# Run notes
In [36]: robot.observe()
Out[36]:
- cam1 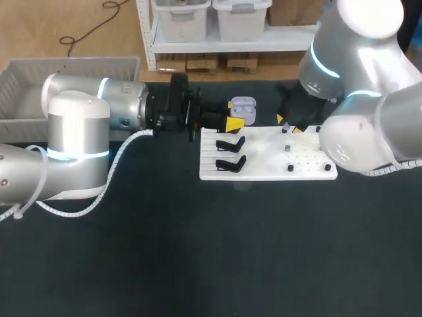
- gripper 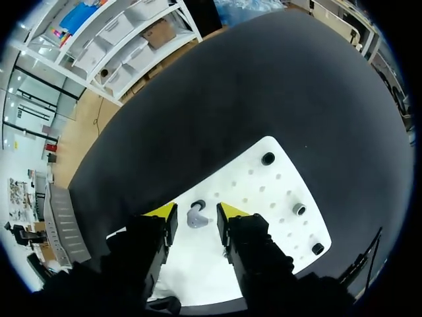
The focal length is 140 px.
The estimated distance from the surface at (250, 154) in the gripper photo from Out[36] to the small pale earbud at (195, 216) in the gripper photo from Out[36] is 8cm.
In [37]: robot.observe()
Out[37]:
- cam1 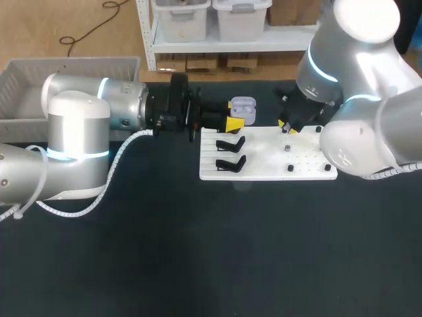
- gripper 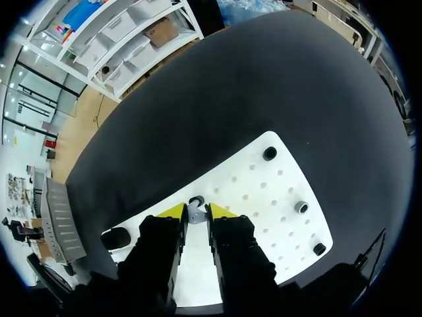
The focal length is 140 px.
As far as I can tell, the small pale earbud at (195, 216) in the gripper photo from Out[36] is 11cm from the camera.
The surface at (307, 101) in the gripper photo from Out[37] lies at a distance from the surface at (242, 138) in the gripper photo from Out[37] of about 9cm.
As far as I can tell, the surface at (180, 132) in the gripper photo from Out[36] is 17cm from the camera.
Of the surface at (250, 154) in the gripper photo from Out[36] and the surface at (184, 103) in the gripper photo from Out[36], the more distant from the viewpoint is the surface at (184, 103) in the gripper photo from Out[36].
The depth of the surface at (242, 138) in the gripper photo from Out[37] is 14cm.
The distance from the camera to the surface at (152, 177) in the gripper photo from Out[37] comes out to 16cm.
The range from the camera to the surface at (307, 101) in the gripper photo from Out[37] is 12cm.
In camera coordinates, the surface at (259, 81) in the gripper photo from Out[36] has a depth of 15cm.
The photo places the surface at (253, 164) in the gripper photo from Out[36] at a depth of 13cm.
